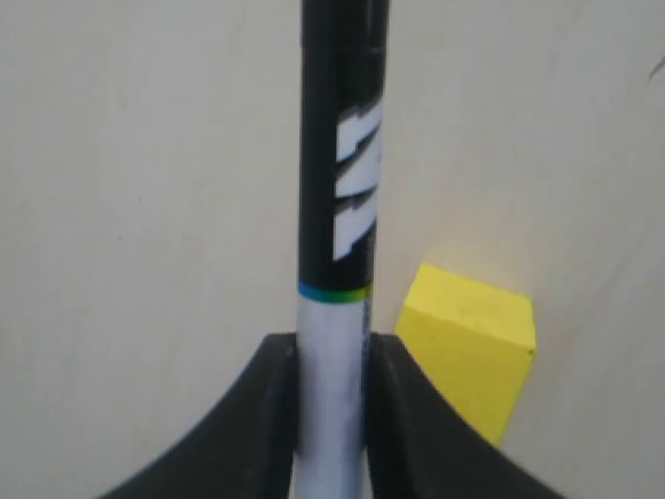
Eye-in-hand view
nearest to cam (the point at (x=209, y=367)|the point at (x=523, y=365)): point at (x=523, y=365)
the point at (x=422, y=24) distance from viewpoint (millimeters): 279
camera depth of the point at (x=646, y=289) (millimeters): 281
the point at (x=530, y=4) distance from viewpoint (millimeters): 262
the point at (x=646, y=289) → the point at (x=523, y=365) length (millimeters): 83
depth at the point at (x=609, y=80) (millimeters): 261
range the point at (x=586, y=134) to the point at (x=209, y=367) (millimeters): 266
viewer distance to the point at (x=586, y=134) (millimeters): 270
